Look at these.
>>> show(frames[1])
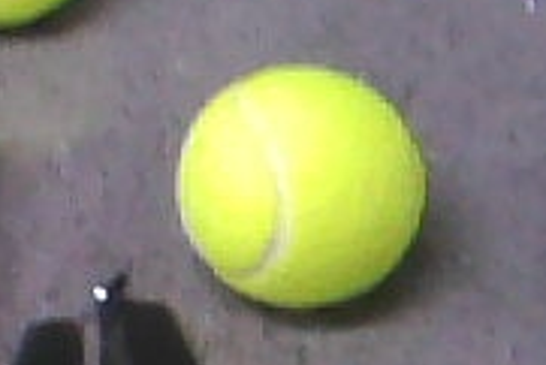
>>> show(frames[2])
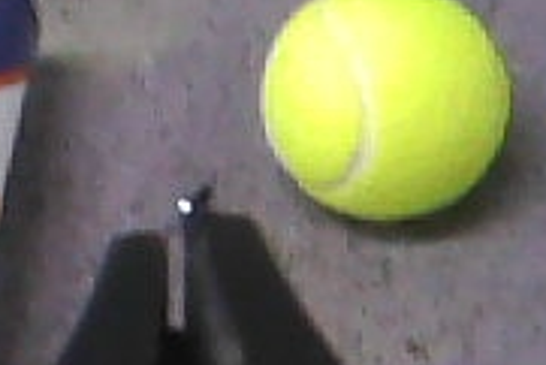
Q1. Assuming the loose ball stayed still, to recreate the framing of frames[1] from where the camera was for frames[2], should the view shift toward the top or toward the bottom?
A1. Toward the top

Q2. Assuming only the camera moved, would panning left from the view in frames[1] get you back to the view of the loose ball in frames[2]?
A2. Yes

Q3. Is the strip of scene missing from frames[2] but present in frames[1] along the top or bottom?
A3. Top

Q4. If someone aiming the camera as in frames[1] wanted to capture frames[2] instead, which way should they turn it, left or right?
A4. Left

